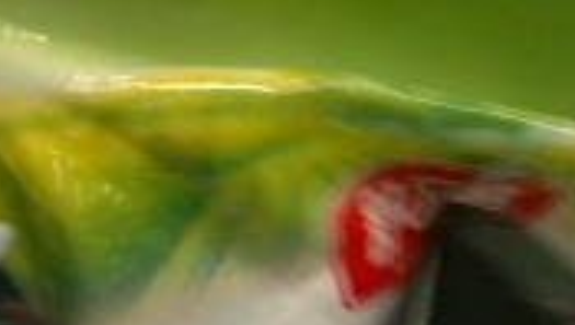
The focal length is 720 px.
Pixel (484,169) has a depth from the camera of 0.089m.
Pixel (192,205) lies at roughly 0.077m from the camera.
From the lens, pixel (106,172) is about 0.075m away.
